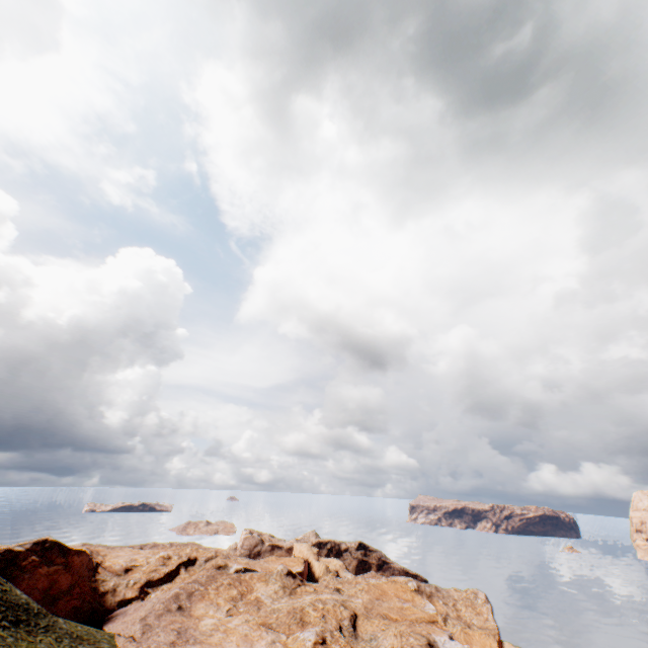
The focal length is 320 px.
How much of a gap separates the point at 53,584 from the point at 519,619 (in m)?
88.9

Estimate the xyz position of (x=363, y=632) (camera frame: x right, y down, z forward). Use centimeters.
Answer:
(445, 3432, 3606)

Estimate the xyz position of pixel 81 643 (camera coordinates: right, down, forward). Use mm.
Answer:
(-21155, 27868, 28266)

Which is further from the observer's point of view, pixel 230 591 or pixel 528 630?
pixel 528 630

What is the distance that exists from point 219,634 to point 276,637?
5.86m

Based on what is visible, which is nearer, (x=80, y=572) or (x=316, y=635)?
(x=316, y=635)

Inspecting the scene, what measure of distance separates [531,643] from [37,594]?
8062 cm

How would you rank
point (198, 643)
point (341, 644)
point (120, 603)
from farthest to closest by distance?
1. point (120, 603)
2. point (341, 644)
3. point (198, 643)

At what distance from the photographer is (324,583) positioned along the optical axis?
194 feet

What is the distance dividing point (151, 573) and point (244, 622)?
2952 centimetres

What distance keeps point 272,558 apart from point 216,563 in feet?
68.8

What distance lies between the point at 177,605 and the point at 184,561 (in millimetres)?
25484

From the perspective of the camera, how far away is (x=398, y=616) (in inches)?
1649

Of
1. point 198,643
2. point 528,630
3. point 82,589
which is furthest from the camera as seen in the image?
point 528,630

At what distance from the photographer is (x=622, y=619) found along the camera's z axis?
74500 mm

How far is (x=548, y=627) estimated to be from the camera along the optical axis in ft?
223

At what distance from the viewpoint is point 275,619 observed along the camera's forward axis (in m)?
38.4

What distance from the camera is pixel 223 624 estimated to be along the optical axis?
34.9 meters

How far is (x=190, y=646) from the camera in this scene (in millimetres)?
29500

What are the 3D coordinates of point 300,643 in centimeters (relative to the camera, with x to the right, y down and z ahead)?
(-233, 3126, 3170)

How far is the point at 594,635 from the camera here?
65.5 metres

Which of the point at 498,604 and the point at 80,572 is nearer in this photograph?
the point at 80,572

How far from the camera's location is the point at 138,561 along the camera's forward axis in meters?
60.6
